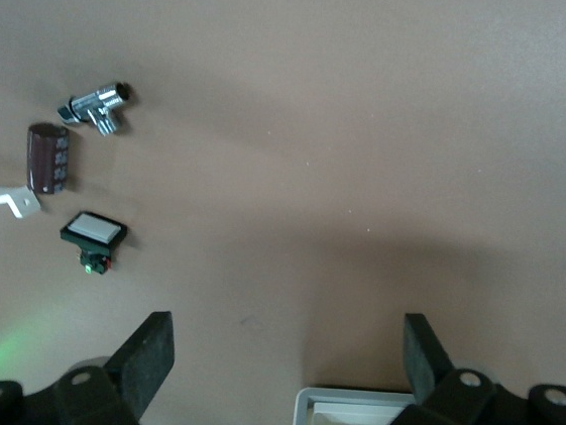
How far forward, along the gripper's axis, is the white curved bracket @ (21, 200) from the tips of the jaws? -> 21.3 centimetres
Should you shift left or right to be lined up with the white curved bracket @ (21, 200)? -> left
